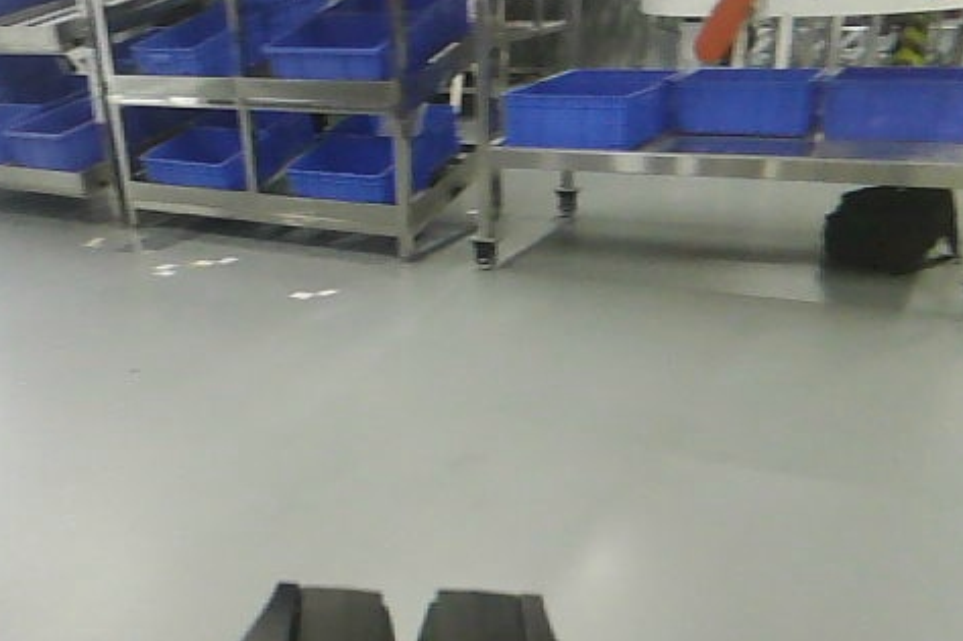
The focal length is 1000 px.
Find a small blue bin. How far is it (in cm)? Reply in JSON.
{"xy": [715, 100], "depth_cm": 302.5}
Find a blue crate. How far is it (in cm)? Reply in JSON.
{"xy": [870, 104], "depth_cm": 283.6}
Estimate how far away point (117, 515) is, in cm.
194.4
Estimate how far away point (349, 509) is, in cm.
190.0
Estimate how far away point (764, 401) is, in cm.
221.3
